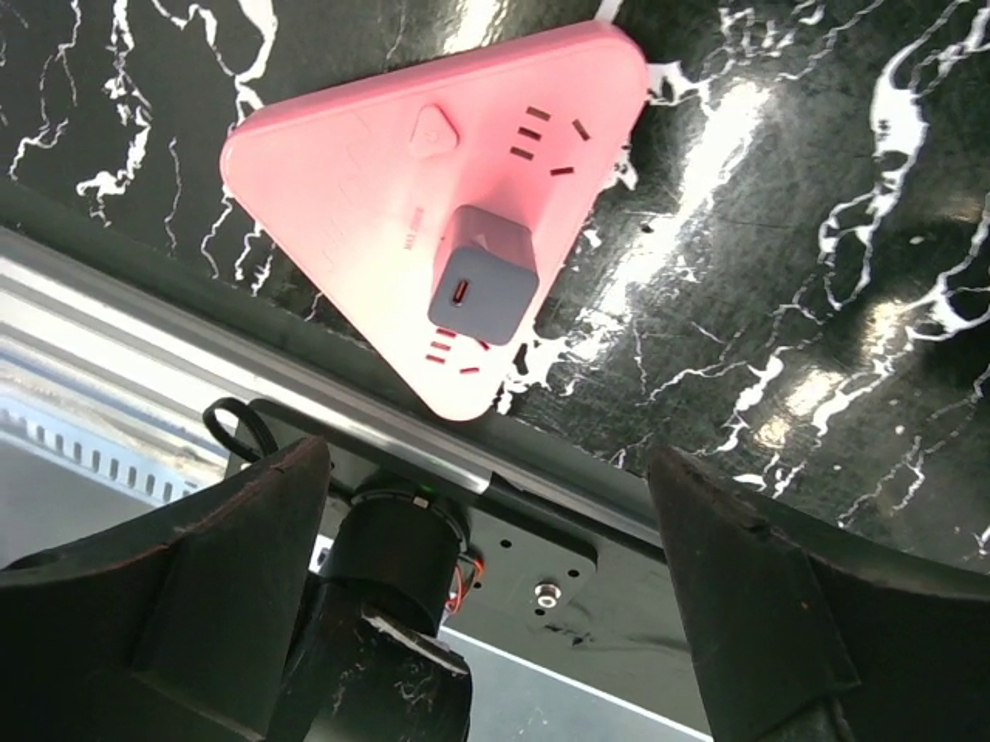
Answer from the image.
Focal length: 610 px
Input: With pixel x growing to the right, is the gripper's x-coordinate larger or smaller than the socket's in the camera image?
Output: larger
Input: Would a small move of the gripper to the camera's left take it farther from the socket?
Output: no
